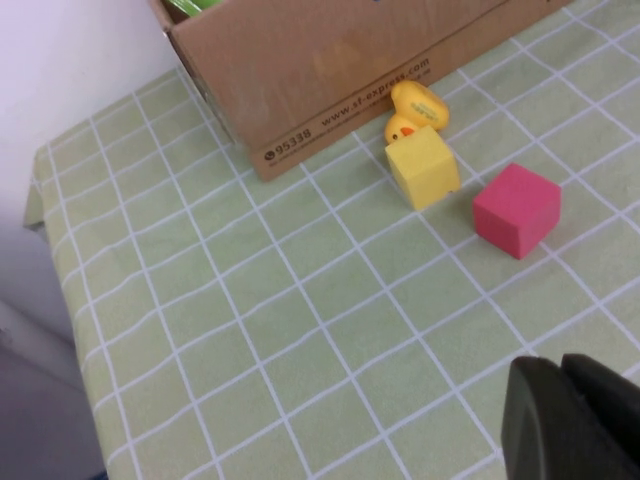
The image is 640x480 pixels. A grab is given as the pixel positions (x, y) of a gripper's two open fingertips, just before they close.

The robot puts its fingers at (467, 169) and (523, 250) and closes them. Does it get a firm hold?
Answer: No

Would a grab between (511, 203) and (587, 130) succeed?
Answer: No

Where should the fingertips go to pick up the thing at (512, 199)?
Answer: [[459, 236], [574, 203]]

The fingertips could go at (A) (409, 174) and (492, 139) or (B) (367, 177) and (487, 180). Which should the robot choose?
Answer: B

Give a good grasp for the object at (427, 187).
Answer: [[387, 196], [460, 159]]

